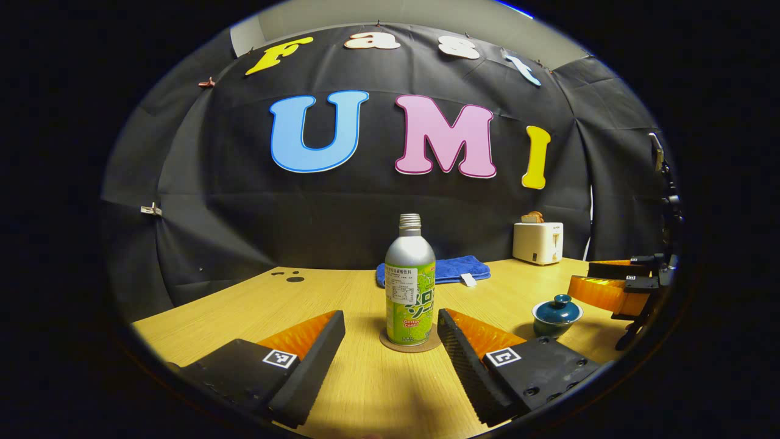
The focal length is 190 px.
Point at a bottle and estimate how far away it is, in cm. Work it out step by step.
Position in the image: (410, 258)
Edges: (385, 279), (434, 279)
Apparent span = 434 - 385 = 49 px
Physical span ≈ 5.7 cm
Depth = focal length * physical span / apparent span = 190 * 5.7 / 49 = 22.1 cm
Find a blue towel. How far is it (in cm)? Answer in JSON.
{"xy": [451, 267], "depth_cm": 56.2}
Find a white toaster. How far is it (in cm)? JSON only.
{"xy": [537, 246], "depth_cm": 53.6}
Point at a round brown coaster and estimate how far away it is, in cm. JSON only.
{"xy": [434, 342], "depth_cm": 22.2}
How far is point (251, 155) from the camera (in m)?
0.48
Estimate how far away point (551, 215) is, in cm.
61.9
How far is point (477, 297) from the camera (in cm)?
36.8
